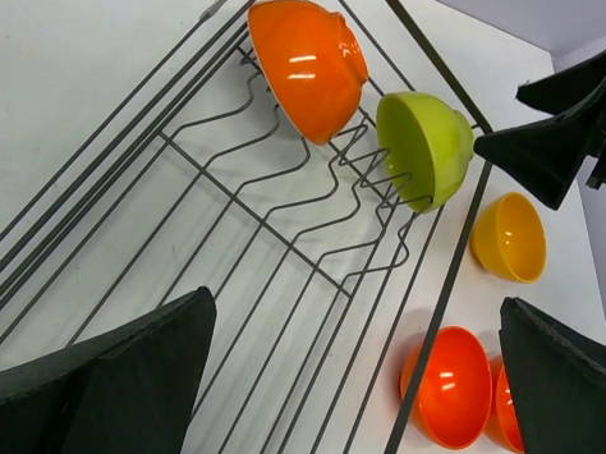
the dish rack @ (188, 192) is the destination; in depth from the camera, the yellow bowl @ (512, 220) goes closer
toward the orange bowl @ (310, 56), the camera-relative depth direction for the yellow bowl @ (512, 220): closer
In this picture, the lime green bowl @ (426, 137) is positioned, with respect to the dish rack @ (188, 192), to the right.
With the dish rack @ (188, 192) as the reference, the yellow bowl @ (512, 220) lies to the right in the picture.
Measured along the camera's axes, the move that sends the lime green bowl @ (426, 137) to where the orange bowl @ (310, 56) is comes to 3.4in to the left, 1.7in up and 2.4in back.
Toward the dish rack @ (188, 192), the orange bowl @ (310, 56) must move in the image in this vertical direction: down.
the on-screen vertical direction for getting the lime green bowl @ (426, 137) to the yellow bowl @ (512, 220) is down
